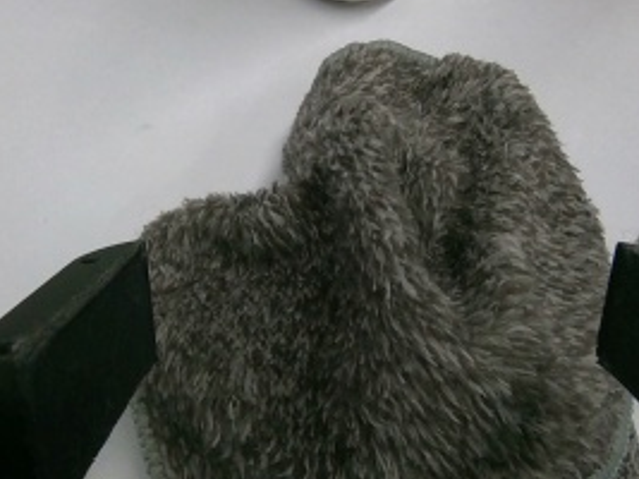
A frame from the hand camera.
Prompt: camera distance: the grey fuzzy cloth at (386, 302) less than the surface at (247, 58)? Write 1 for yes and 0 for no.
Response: 1

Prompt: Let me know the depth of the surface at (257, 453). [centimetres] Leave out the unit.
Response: 12.4

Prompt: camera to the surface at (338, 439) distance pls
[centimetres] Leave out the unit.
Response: 11.4

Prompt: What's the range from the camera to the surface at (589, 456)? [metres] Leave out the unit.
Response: 0.116

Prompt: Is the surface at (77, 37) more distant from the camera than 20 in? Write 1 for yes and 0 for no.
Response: 0

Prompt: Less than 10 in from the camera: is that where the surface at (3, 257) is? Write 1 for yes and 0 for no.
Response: 1

